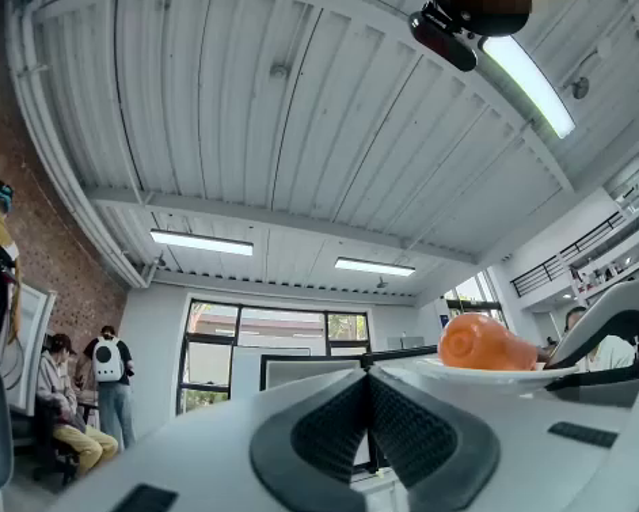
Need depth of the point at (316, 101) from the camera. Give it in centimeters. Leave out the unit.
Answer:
139.7
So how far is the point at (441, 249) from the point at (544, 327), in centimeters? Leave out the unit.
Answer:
830.6
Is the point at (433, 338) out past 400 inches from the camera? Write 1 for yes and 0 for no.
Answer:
0
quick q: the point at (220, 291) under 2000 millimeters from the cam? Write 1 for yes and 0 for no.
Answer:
0
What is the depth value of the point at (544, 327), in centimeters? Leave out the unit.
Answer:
506.6
